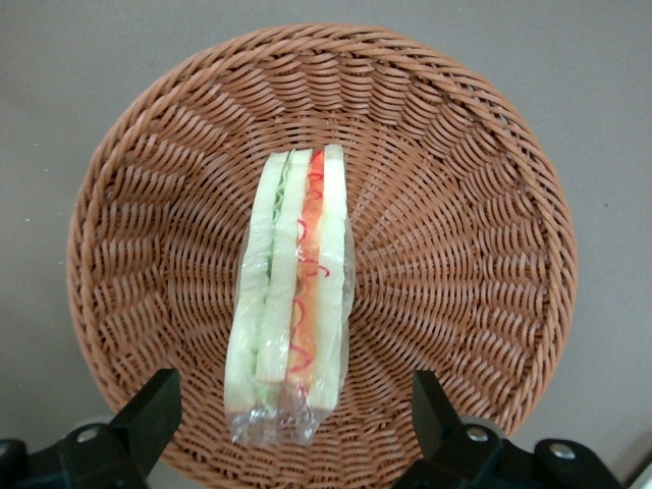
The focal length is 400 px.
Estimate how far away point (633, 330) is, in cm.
28.8
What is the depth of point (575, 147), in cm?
26.6
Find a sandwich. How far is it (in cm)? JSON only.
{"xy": [292, 295], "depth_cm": 17.7}
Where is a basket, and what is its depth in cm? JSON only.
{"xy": [458, 234], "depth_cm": 26.1}
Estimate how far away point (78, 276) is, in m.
0.230
